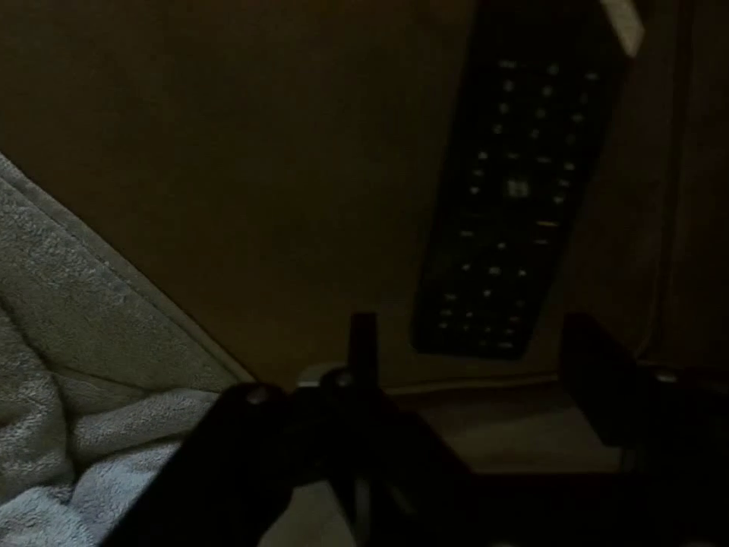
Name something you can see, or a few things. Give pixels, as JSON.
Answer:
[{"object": "black remote", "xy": [517, 189]}]

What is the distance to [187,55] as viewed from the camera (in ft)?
0.77

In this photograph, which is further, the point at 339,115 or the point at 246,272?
the point at 246,272

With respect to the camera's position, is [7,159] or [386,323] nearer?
[7,159]

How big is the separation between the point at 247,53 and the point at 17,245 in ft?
0.47

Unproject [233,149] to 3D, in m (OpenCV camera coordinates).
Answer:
(-0.059, -0.056, 0.253)

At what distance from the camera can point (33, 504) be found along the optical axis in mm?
295

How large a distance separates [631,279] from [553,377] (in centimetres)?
7.2

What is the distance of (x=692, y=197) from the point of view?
0.28m

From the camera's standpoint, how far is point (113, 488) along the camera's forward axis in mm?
315

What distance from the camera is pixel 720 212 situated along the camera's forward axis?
0.29m

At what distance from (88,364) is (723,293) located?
35.4 cm

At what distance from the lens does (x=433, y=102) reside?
0.813ft

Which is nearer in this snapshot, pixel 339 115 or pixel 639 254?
pixel 339 115

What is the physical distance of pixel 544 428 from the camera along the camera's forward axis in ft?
1.07

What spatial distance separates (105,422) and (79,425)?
0.01 m

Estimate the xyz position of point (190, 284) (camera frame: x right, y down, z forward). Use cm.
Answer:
(-8.9, 0.6, 28.8)

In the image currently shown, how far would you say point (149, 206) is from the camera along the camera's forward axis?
0.872 feet
